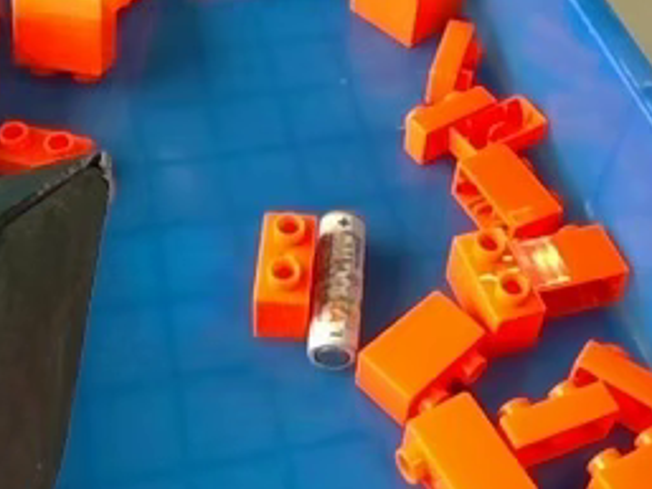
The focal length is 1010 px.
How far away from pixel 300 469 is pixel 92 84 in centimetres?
15.6

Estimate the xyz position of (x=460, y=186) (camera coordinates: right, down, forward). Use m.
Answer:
(0.041, -0.018, 0.303)

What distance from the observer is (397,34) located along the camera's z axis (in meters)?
0.354

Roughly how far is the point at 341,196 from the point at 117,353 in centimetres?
8.2

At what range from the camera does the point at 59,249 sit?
89 mm

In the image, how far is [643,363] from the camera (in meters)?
0.265

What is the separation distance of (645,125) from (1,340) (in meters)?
0.214

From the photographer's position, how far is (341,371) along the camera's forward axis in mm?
266

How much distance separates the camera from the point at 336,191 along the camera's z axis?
307mm

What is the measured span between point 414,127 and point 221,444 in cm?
11.6

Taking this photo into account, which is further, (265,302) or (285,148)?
(285,148)

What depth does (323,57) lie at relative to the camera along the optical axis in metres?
0.348

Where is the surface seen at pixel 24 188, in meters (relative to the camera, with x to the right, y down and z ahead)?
(-0.026, -0.005, 0.086)

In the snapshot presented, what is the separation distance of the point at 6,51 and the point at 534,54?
0.588ft

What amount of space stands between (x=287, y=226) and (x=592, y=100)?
9.4 cm

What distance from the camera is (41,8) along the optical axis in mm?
317

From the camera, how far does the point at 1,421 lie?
7.6 cm

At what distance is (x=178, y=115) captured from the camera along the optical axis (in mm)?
327

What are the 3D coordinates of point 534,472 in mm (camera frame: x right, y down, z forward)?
(51, 55, 248)
